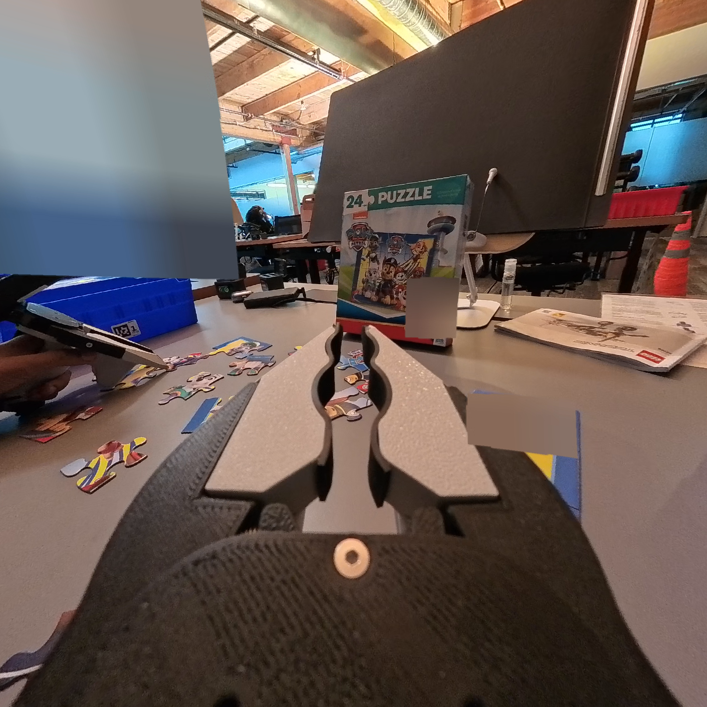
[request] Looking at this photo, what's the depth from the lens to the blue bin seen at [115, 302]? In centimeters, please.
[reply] roughly 51.7 centimeters
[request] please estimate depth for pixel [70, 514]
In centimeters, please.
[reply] roughly 21.5 centimeters
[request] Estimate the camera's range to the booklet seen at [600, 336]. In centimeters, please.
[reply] roughly 38.5 centimeters
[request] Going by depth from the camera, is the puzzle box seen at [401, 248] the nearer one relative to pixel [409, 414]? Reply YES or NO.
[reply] NO
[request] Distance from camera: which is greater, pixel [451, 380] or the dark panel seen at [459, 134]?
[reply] the dark panel seen at [459, 134]
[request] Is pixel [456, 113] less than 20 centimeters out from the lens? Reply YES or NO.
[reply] NO
